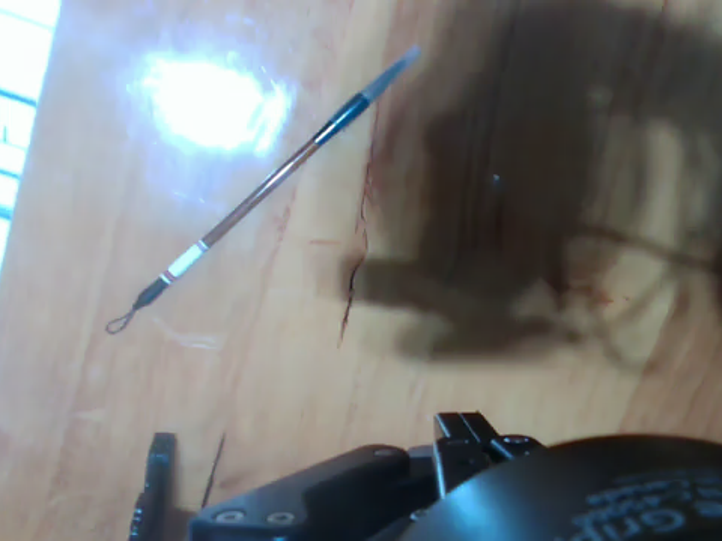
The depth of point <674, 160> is 46.7 centimetres.
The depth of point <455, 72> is 43.8 centimetres.
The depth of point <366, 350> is 47.3 centimetres.
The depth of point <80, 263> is 43.8 centimetres.
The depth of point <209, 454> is 47.7 centimetres.
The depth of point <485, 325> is 47.8 centimetres.
